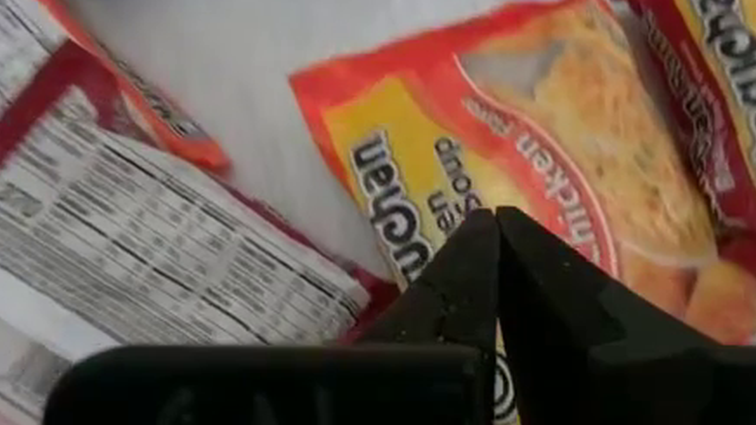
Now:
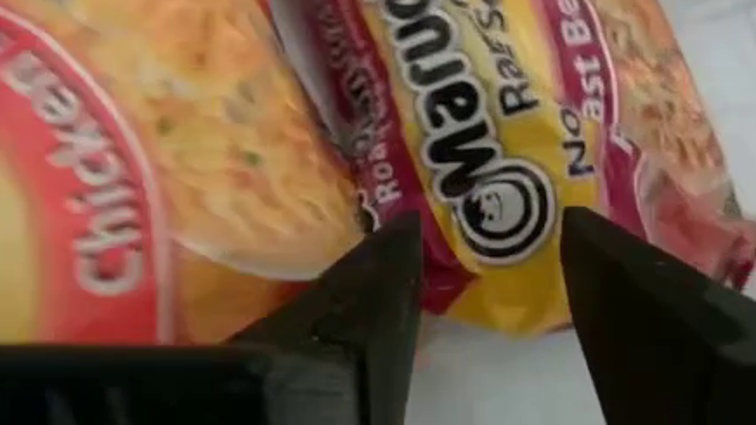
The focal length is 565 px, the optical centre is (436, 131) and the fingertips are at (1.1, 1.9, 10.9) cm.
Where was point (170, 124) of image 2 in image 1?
[603, 170]
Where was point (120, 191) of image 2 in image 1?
[581, 210]
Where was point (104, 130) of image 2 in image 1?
[567, 175]
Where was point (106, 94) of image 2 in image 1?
[565, 153]
